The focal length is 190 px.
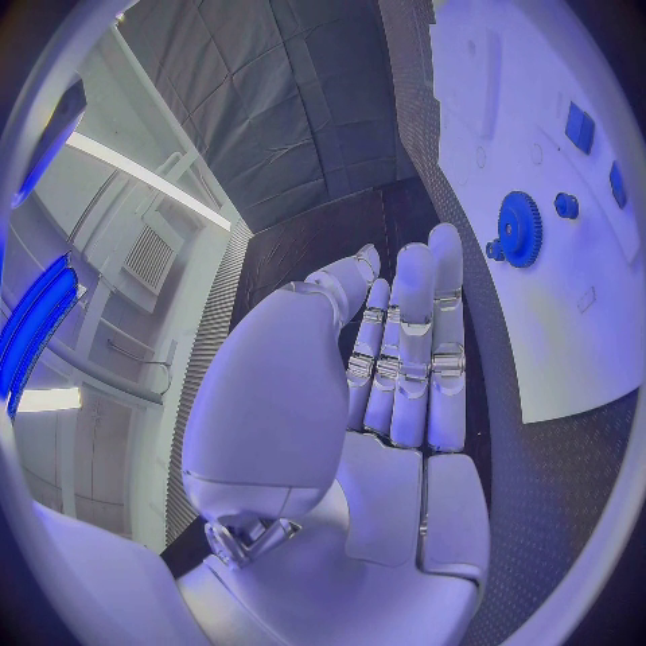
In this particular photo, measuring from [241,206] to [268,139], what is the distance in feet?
1.570

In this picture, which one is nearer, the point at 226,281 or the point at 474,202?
the point at 474,202

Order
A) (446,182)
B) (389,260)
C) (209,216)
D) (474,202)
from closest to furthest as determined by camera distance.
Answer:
(474,202), (446,182), (389,260), (209,216)

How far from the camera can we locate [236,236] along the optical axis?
1.502 m

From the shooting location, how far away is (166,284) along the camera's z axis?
4.694 feet

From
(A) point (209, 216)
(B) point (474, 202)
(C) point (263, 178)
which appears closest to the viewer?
(B) point (474, 202)

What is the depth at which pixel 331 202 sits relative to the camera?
3.661 feet

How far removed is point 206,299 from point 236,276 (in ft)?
1.041

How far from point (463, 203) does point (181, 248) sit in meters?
2.209

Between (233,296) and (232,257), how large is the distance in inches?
15.82

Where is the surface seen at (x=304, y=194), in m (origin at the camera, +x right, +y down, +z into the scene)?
(-0.148, -0.708, 1.106)

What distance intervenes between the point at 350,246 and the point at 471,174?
75.5cm

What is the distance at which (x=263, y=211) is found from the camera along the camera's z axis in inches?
47.50

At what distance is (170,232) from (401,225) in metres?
2.041

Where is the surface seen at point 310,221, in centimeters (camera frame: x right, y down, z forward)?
(-10.9, -54.9, 112.4)

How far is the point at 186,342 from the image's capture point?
115.0cm

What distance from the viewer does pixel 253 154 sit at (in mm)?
868

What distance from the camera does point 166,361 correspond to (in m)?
1.134

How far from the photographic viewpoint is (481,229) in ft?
0.578

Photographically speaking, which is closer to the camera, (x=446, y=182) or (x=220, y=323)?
(x=446, y=182)

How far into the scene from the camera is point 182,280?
152.5cm

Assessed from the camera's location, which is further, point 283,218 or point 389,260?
point 283,218

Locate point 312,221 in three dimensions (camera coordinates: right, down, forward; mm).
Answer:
(-91, -544, 1115)
